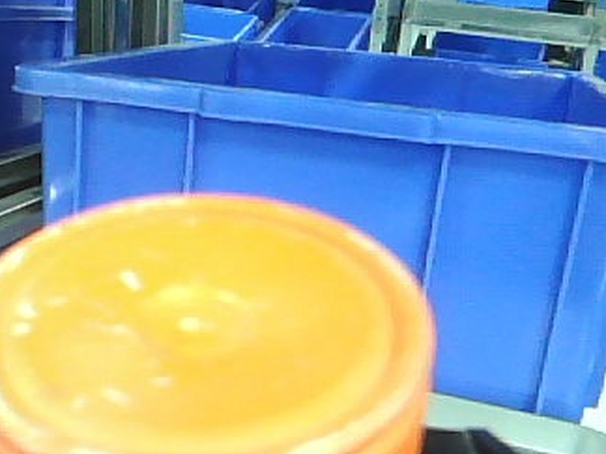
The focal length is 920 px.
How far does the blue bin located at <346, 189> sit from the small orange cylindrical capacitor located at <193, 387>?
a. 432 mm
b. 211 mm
a
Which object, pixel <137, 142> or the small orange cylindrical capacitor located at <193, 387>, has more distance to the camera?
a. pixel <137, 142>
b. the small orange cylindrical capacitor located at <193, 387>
a
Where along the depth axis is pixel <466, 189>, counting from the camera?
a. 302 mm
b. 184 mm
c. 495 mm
c
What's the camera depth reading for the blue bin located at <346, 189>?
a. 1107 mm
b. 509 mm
b
